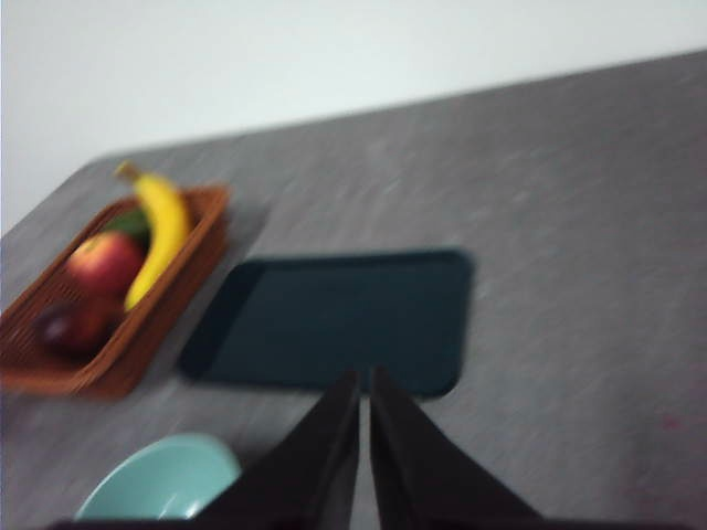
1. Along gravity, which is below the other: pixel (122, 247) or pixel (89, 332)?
It's pixel (89, 332).
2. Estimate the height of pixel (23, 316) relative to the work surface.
It's 52 millimeters up.
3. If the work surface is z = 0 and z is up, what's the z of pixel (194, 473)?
Its height is 28 millimeters.
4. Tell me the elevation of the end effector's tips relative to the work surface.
The drop is 221 millimeters.
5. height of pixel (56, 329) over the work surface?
Its height is 65 millimeters.
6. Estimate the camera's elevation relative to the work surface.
It's 320 millimeters up.
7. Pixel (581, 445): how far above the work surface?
It's 0 millimeters up.
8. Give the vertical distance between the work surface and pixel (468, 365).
Its height is 0 millimeters.
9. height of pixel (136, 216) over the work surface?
It's 63 millimeters up.
